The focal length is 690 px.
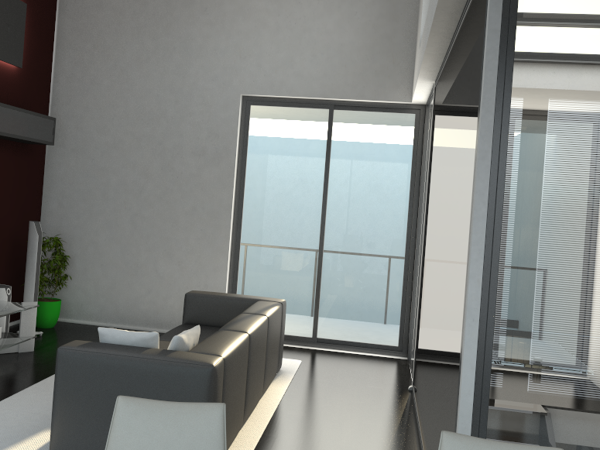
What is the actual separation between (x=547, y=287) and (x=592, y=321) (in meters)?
0.21

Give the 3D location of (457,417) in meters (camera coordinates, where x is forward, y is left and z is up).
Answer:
(2.86, -0.64, -0.78)

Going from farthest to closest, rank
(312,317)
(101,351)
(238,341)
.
(312,317), (238,341), (101,351)

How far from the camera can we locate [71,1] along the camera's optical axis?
7704 millimetres

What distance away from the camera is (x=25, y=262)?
24.8 feet

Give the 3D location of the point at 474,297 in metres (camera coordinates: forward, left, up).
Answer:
(2.78, -0.69, -0.29)

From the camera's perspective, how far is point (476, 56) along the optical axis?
3101 millimetres

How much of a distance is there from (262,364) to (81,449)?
5.61ft

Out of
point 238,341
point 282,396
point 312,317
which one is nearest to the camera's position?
point 238,341

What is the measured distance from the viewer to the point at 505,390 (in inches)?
110

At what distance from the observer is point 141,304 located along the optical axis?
7.68m

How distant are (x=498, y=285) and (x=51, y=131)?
5804mm

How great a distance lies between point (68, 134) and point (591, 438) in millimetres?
6536

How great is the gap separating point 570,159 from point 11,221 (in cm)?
608

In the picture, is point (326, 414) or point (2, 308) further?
point (2, 308)

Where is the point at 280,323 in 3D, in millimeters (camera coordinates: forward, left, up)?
(6058, 172, -860)

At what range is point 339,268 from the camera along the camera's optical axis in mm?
7532

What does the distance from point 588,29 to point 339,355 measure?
5.04 metres

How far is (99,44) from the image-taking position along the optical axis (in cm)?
768

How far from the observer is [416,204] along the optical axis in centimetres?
739

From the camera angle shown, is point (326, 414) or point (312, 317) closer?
point (326, 414)

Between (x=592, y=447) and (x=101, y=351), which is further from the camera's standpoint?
(x=101, y=351)

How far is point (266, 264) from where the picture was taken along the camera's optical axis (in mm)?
7604
